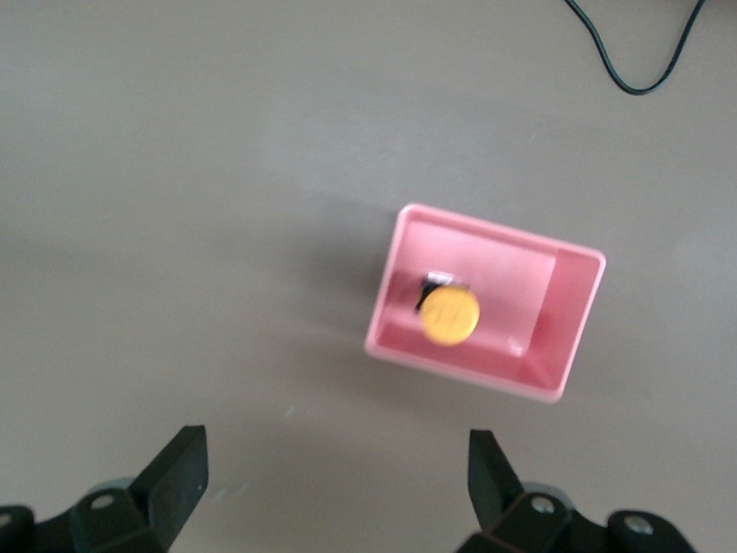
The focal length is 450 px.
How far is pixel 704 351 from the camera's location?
37.9cm

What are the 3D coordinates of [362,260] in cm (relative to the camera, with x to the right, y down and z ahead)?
(-0.8, -1.5, 38.4)

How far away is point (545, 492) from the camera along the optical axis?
107 millimetres

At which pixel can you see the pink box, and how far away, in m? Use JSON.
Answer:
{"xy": [570, 311], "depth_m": 0.334}

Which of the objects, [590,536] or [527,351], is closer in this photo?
[590,536]

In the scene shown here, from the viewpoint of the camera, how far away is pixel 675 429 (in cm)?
39.0

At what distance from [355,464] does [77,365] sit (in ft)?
0.91

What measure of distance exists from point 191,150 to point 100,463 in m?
0.31

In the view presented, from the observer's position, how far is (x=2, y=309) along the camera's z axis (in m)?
0.41

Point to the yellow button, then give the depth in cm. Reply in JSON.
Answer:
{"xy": [447, 315], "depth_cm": 30.5}

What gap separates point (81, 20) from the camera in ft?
1.21

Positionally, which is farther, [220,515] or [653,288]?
[220,515]

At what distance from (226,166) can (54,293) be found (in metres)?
0.20

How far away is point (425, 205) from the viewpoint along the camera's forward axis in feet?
1.23

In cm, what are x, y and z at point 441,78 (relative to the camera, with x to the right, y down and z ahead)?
(5.7, -16.1, 35.9)

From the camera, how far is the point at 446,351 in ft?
1.16

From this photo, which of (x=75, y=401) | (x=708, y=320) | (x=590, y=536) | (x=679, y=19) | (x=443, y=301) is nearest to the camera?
(x=590, y=536)

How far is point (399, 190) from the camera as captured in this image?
37.4 cm

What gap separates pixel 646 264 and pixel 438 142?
203 mm
